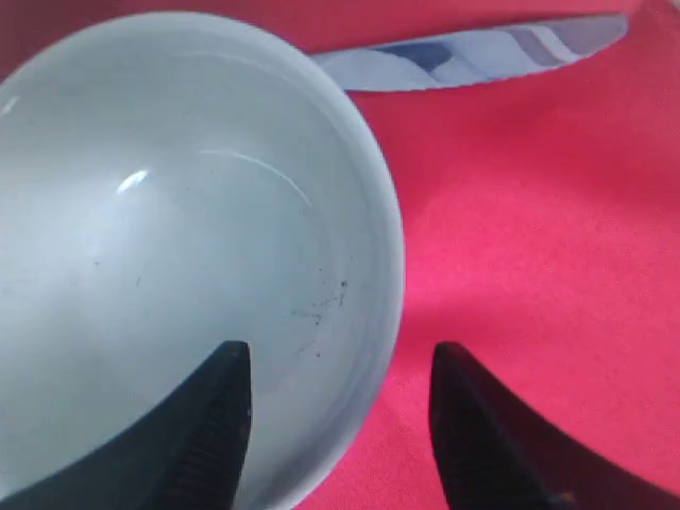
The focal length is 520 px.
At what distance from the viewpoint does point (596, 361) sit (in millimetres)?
146

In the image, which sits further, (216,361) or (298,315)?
(298,315)

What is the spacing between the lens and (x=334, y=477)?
0.510 ft

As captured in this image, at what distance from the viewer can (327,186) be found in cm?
14.4

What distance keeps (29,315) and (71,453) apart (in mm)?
44

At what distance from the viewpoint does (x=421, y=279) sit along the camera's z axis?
0.521 feet

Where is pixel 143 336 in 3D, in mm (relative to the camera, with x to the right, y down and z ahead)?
(-62, 33, 169)

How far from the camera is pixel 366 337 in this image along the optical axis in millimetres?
114

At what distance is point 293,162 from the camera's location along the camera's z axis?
0.155 m

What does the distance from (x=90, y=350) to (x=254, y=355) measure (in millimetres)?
53

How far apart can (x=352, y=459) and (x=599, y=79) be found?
13.4cm

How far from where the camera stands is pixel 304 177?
0.512ft

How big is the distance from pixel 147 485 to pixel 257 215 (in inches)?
4.27

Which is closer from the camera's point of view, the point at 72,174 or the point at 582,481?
the point at 582,481

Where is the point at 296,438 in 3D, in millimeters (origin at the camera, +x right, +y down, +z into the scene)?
(-9, 47, 121)

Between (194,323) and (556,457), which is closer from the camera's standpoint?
(556,457)

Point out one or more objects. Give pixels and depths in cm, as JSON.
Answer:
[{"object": "white bowl", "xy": [171, 244], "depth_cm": 17.2}, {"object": "red cloth", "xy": [531, 213], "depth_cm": 15.5}, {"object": "silver knife", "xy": [468, 58], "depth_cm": 16.4}]

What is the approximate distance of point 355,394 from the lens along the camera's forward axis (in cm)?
11.1
